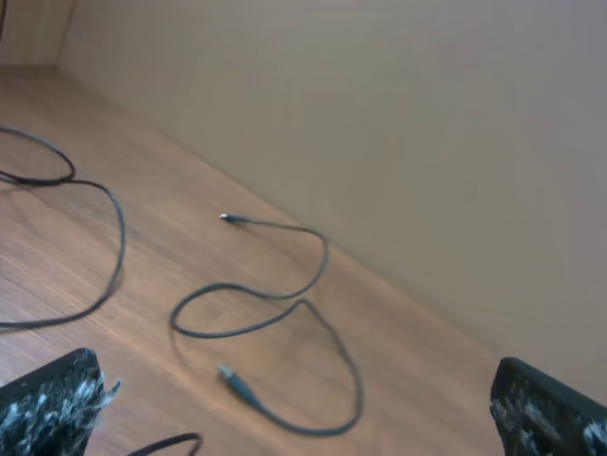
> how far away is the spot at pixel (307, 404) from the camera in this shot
About 38.6 centimeters
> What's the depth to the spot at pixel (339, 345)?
About 48.0 centimeters
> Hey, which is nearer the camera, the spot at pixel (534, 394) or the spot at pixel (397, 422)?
The spot at pixel (534, 394)
